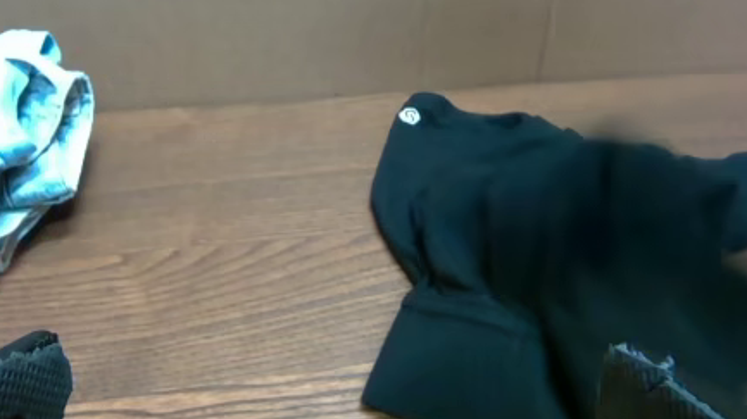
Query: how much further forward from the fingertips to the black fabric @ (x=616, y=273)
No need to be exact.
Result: About 21 cm, forward only.
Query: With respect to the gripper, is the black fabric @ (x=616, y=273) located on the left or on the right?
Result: Easy: right.
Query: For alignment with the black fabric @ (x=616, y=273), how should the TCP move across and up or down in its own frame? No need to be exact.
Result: You'd move 17 cm right and 14 cm down.
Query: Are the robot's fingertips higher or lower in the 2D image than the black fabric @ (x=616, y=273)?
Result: The robot's fingertips are lower in the 2D image.
